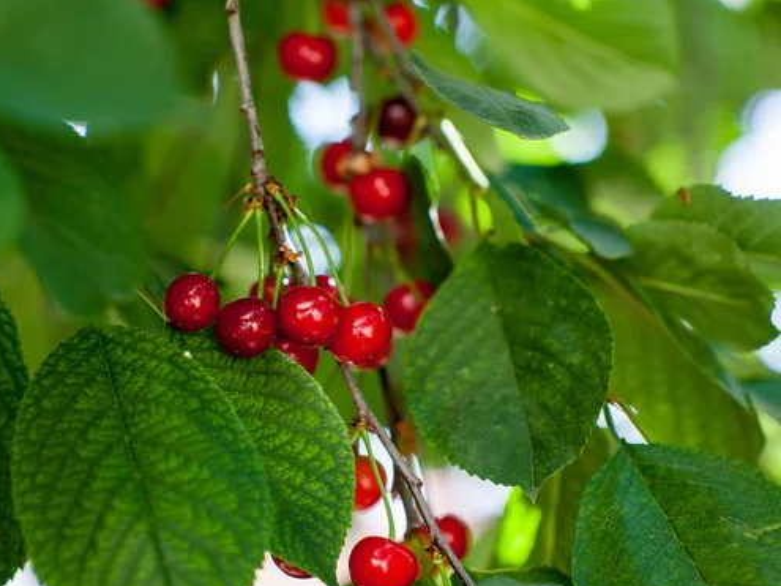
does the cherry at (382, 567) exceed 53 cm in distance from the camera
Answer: no
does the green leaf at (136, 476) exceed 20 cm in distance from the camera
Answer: yes
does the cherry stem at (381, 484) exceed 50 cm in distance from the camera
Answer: no
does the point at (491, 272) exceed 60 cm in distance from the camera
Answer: no
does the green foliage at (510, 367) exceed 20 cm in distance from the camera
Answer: yes
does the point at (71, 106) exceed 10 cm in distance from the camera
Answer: yes
